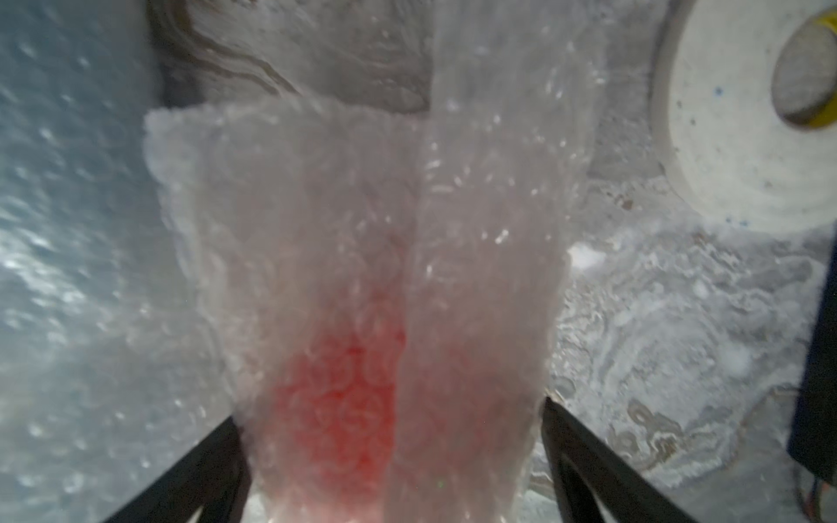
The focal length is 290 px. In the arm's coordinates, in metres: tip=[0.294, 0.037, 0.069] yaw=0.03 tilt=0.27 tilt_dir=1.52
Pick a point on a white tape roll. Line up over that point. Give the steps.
White tape roll: pixel (725, 136)
Going straight down, the gripper lands at: (408, 336)
Gap right in the image ≈ 0.137 m
Gap up in the image ≈ 0.094 m
Image right, in the arm's axes = (cos(yaw), sin(yaw)) = (cos(0.03), sin(0.03)) = (1.000, 0.030)
Image up, in the arm's axes = (-sin(yaw), cos(yaw)) = (-0.030, 1.000)
Move = gap right * image right + gap up * image up = 0.137 * (1.000, 0.030) + 0.094 * (-0.030, 1.000) = (0.134, 0.098) m
New position = tip + move = (0.294, 0.037) + (0.134, 0.098) = (0.428, 0.135) m
Length of the move = sqrt(0.134^2 + 0.098^2) = 0.166 m
Lined up before the move (within 0.02 m)? 0.166 >= 0.02, so no
